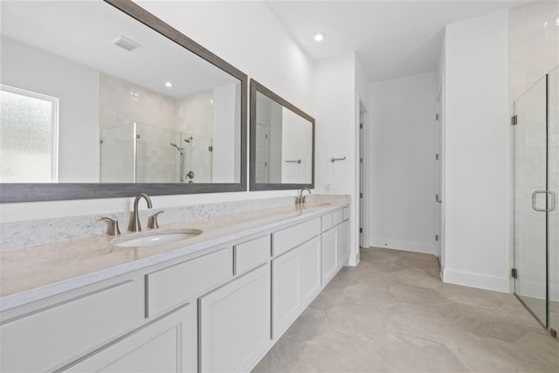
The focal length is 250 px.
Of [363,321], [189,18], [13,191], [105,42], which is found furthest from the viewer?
[363,321]

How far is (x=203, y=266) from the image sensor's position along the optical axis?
1.07m

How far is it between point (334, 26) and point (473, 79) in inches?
64.7

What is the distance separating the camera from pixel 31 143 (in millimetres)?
977

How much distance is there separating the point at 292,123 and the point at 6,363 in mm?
2799

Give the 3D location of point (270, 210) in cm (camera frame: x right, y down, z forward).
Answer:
(-9, 23, 237)

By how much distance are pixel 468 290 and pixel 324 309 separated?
1.67m

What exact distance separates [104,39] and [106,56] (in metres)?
0.07

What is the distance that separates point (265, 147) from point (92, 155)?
1.51 m

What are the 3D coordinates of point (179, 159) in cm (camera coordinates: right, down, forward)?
(-65, -18, 161)

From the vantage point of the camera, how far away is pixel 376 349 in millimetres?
1651

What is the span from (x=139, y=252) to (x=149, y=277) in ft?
0.33

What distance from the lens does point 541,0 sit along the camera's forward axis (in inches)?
95.6

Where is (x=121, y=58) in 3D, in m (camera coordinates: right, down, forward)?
(-0.82, -0.67, 1.29)

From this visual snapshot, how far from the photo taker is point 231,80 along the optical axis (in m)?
2.01

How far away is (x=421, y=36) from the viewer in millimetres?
3035

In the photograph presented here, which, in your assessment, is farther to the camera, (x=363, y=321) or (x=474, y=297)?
(x=474, y=297)

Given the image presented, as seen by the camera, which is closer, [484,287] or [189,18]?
[189,18]

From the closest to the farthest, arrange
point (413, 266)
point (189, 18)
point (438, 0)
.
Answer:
point (189, 18), point (438, 0), point (413, 266)

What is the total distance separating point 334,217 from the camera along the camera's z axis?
2729 millimetres

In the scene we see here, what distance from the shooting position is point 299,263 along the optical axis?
6.33 ft

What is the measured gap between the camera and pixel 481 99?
2707 mm

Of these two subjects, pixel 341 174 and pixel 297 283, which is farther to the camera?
pixel 341 174
